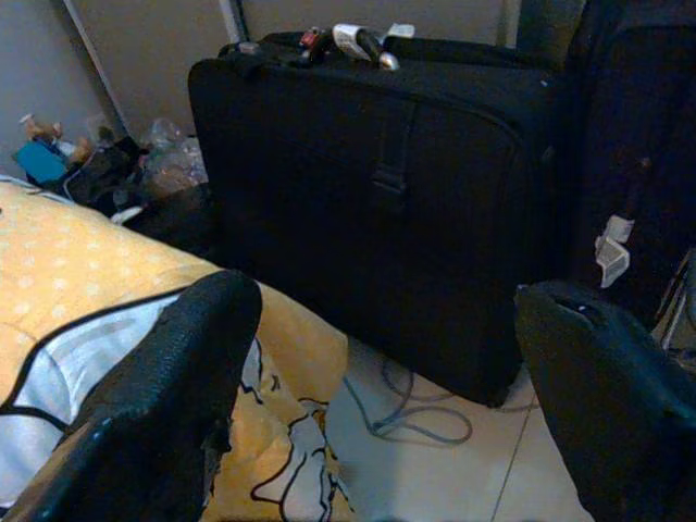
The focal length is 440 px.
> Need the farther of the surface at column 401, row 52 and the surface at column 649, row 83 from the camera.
the surface at column 401, row 52
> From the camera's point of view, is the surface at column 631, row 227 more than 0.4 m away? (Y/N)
Y
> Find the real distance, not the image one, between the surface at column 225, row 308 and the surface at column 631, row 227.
0.782 m
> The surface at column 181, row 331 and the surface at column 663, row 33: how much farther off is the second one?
0.476 m
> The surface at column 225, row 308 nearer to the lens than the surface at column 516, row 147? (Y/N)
Y
